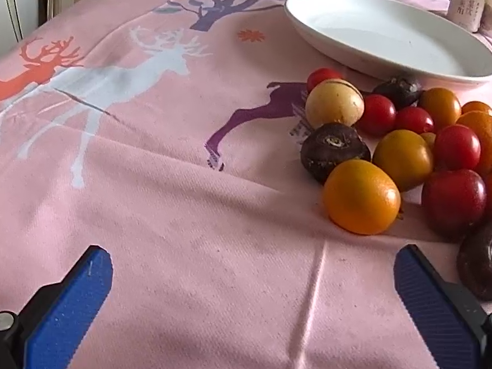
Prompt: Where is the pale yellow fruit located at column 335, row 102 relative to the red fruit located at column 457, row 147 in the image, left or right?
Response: Left.

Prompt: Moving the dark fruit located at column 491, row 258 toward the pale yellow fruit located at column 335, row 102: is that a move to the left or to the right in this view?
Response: Left.

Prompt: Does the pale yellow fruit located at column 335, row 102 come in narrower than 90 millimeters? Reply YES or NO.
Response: YES.

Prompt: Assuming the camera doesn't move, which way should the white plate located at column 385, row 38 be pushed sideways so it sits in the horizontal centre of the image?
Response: Left.

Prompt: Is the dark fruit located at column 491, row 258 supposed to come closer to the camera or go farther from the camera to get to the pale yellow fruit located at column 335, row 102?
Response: Farther.

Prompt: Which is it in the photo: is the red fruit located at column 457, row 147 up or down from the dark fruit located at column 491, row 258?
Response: Up.

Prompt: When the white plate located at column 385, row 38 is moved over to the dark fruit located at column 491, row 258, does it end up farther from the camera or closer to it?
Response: Closer.

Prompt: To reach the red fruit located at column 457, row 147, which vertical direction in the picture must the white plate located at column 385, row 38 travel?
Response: Down.

